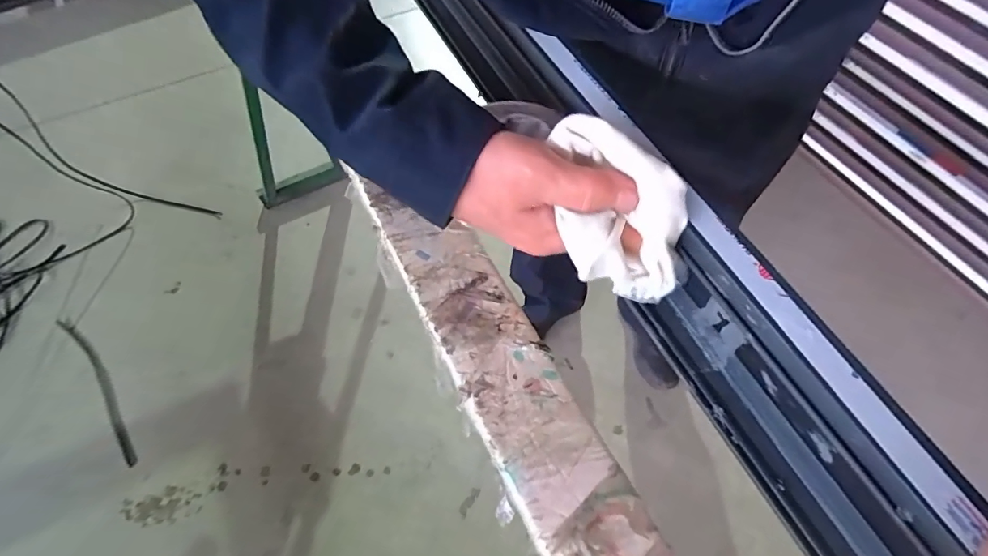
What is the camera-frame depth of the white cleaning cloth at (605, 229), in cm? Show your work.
Opposite edges: (617, 129), (617, 295)
Physical span parallel to the image plane ≈ 9.6 cm
Span in the image = 295 - 129 = 166 px
Focal length ≈ 460 px
Distance = focal length · physical span / span in the image = 460 · 9.6 / 166 = 26.6 cm
